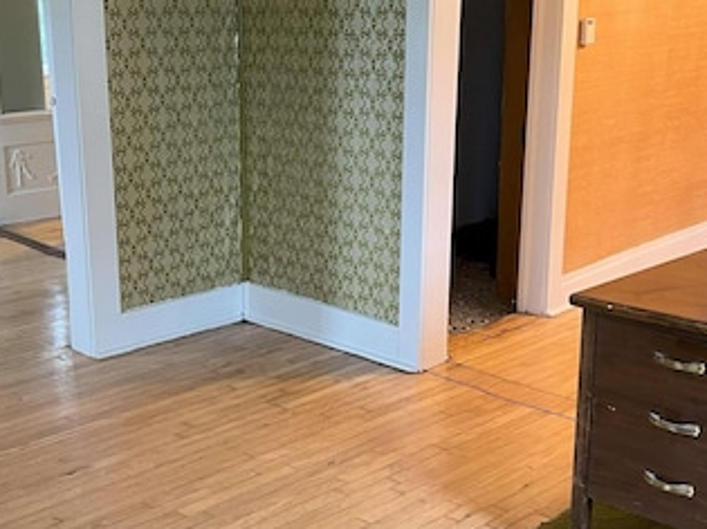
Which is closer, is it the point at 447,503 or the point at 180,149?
the point at 447,503

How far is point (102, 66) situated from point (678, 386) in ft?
8.45

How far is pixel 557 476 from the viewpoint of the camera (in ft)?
10.9

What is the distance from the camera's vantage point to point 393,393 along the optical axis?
3970 millimetres

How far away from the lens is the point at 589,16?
4611mm

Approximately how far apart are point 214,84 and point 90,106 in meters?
0.65

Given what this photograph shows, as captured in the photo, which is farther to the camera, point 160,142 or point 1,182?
point 1,182

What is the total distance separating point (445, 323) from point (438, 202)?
1.70 ft

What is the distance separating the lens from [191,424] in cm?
367

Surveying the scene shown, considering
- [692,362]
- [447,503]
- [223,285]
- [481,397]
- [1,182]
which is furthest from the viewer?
[1,182]

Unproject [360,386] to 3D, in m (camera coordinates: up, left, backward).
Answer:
(-0.47, -0.02, -4.04)

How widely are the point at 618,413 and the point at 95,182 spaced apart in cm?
237

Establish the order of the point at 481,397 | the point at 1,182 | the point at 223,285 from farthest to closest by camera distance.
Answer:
1. the point at 1,182
2. the point at 223,285
3. the point at 481,397

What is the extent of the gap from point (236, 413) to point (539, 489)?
1143mm

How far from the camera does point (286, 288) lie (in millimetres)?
4632

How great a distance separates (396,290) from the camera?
13.7 ft

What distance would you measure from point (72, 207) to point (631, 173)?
2.71 metres

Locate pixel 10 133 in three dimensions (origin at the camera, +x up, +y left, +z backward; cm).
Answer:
(84, 221, -653)

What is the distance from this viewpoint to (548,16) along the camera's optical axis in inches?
177

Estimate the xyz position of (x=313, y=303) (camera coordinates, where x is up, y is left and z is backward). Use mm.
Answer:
(-171, 179, -4516)

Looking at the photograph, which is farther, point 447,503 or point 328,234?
point 328,234

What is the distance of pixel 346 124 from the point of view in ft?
13.8

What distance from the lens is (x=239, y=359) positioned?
4.32 metres
